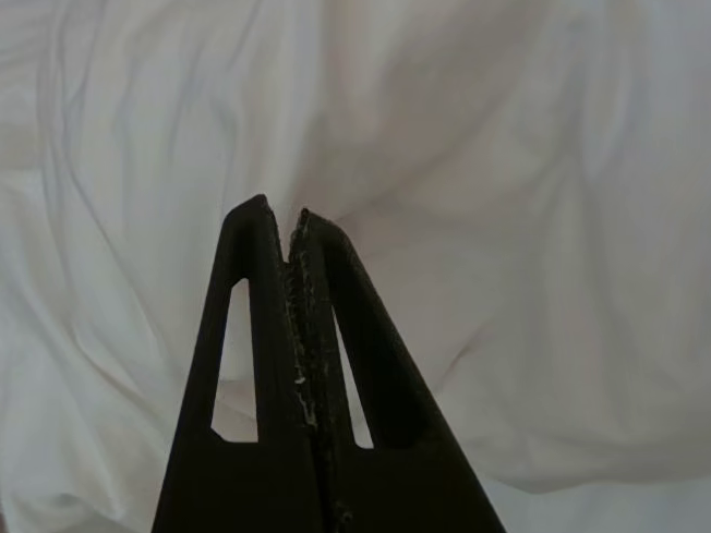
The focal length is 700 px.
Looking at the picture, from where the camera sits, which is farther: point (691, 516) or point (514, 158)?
point (691, 516)

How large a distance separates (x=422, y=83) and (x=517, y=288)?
82mm

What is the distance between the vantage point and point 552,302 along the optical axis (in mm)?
247

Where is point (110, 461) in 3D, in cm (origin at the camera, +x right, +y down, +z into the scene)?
(-9.0, 7.2, 24.9)

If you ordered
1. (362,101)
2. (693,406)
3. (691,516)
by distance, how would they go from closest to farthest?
(362,101)
(693,406)
(691,516)

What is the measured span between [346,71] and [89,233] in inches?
4.36

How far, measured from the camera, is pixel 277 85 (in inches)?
7.88

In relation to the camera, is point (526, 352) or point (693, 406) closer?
point (693, 406)

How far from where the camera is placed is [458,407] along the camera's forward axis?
0.266 m

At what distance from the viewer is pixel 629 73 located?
0.227 m

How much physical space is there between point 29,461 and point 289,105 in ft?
0.574

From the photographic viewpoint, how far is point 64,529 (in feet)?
0.837

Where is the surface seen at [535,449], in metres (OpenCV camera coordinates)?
(0.059, 0.061, 0.249)

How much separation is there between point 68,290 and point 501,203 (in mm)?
161

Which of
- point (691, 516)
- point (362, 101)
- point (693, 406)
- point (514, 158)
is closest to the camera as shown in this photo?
point (362, 101)

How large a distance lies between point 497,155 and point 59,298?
0.557 feet

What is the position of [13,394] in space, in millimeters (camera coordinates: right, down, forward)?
(-140, 52, 270)

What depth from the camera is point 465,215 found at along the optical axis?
0.843 ft

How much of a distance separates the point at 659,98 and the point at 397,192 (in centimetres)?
8.2

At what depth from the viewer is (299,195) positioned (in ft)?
0.662

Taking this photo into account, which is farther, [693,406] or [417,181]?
[417,181]

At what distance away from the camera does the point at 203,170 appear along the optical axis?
209 millimetres

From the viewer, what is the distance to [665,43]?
224mm
